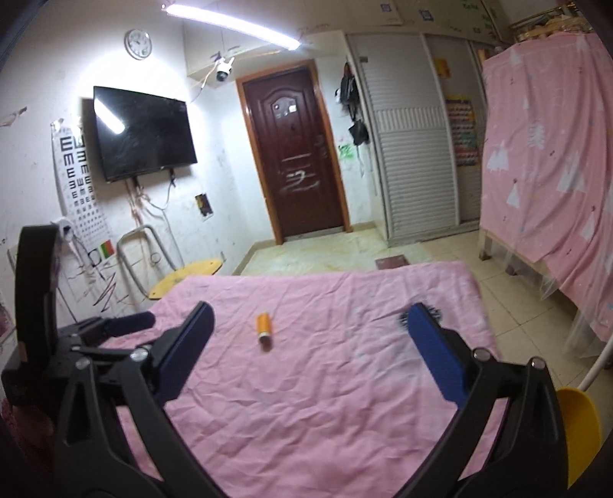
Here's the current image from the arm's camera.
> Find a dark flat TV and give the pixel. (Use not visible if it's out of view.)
column 144, row 132
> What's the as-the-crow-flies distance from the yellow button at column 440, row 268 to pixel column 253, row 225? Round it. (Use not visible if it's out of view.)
not visible
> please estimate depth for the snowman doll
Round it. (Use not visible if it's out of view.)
not visible
